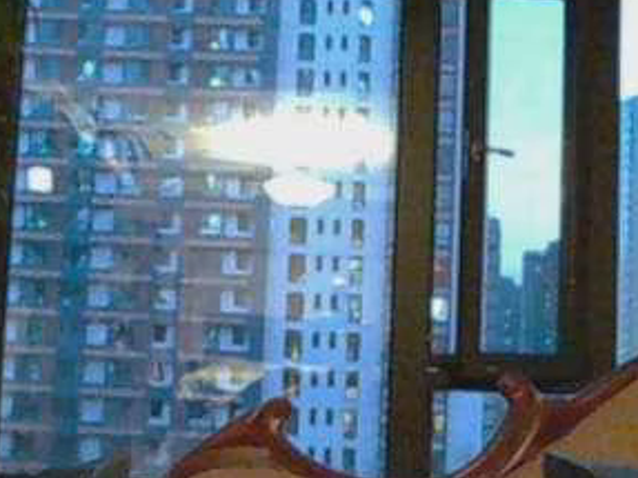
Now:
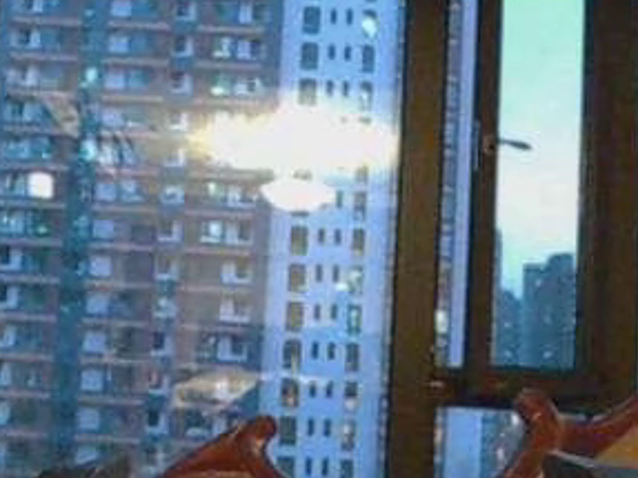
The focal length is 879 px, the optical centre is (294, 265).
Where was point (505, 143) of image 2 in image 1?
[493, 151]
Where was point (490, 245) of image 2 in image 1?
[480, 238]
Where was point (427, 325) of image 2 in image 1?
[424, 313]
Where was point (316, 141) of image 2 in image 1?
[320, 147]
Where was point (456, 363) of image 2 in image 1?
[451, 350]
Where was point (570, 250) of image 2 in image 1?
[552, 244]
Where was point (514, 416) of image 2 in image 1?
[500, 397]
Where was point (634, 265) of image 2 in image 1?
[610, 257]
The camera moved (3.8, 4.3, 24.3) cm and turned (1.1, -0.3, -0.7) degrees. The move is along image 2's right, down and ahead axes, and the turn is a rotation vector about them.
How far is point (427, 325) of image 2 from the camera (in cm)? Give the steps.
Same point in image 1: (424, 313)
Lens distortion: small
With the camera's turn undone = (424, 313) rotated by (-1.1, 0.3, 0.7) degrees = (428, 332)
Disparity in y = 332 - 325 = 7 px, too small to triangulate
Depth ~ 250.1 cm
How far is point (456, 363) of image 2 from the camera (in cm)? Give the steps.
Same point in image 1: (451, 350)
Lens distortion: small
With the camera's turn undone = (451, 350) rotated by (-1.1, 0.3, 0.7) degrees = (455, 369)
Disparity in y = 369 - 363 = 6 px, too small to triangulate
Depth ~ 249.0 cm
